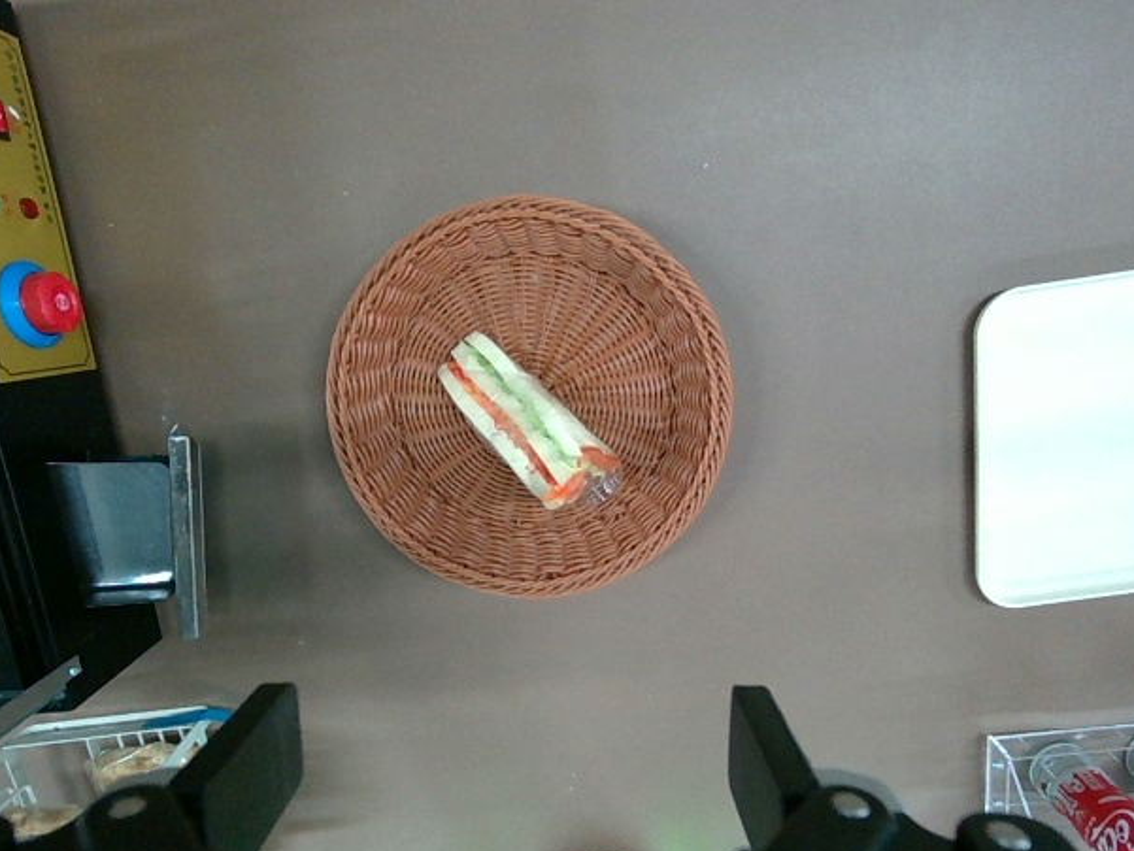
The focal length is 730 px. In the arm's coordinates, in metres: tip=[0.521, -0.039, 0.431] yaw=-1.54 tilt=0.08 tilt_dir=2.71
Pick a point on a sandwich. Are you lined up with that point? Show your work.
Sandwich: at (527, 417)
Going straight down, the gripper lands at: (570, 426)
Error right in the image ≈ -0.028 m
Error up in the image ≈ 0.005 m
Image right, in the arm's axes = (cos(yaw), sin(yaw)) = (cos(-1.54), sin(-1.54)) = (0.031, -1.000)
Image up, in the arm's axes = (-sin(yaw), cos(yaw)) = (1.000, 0.031)
Move = error right * image right + error up * image up = -0.028 * (0.031, -1.000) + 0.005 * (1.000, 0.031) = (0.004, 0.028) m
Target = tip + move = (0.521, -0.039) + (0.004, 0.028) = (0.525, -0.011) m
Length of the move = sqrt(0.004^2 + 0.028^2) = 0.028 m
Lined up (within 0.02 m)? 0.028 >= 0.02, so no
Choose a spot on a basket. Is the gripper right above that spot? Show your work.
Basket: at (400, 340)
Going straight down, the gripper lands at: (570, 426)
Error right in the image ≈ -0.130 m
Error up in the image ≈ 0.052 m
Image right, in the arm's axes = (cos(yaw), sin(yaw)) = (cos(-1.54), sin(-1.54)) = (0.031, -1.000)
Image up, in the arm's axes = (-sin(yaw), cos(yaw)) = (1.000, 0.031)
Move = error right * image right + error up * image up = -0.130 * (0.031, -1.000) + 0.052 * (1.000, 0.031) = (0.048, 0.132) m
Target = tip + move = (0.521, -0.039) + (0.048, 0.132) = (0.569, 0.093) m
Length of the move = sqrt(0.048^2 + 0.132^2) = 0.140 m
Lined up (within 0.02 m)? 0.140 >= 0.02, so no
